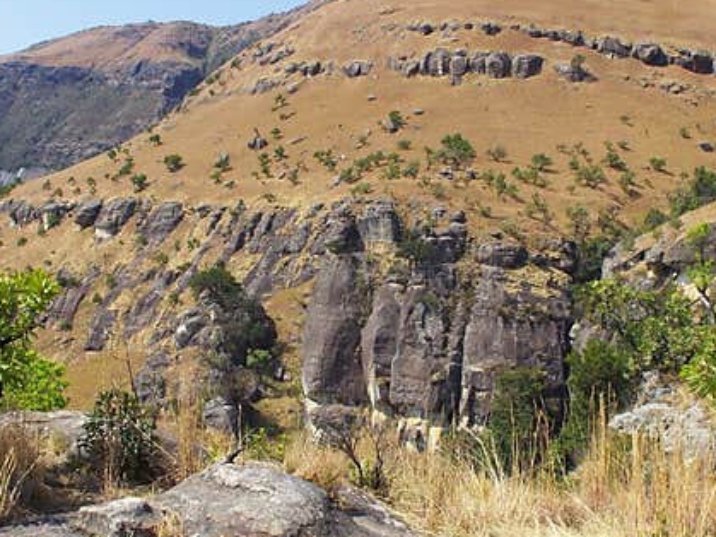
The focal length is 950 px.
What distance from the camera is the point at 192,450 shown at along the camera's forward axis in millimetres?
8389

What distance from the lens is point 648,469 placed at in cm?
702

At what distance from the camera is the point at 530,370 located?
1682 inches

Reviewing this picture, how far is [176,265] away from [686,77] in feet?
148

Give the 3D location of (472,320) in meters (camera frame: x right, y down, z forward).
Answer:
(6.01, 2.77, 50.02)

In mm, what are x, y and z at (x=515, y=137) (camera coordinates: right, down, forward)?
(11120, -9193, 68245)

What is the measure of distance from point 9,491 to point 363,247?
4935cm

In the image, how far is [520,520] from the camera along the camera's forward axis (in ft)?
23.9

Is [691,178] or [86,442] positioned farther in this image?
[691,178]

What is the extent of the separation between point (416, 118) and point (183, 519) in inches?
2615

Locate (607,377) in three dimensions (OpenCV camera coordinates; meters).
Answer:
(6.66, 2.91, 25.32)

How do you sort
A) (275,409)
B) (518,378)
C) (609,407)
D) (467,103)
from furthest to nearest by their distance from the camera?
1. (467,103)
2. (275,409)
3. (518,378)
4. (609,407)

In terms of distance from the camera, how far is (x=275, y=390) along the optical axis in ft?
167

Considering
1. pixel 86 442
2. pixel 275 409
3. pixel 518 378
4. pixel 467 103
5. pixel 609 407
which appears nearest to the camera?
pixel 86 442

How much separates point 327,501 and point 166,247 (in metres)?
61.3

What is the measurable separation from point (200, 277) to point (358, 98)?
91.2 ft

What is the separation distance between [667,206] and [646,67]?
24.7 meters

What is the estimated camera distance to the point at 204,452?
8.51m

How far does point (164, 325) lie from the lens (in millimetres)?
57622

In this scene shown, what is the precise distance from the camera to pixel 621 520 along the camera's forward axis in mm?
6748

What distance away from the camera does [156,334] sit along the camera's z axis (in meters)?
57.3

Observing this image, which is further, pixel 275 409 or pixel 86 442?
pixel 275 409

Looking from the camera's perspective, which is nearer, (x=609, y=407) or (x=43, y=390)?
(x=43, y=390)
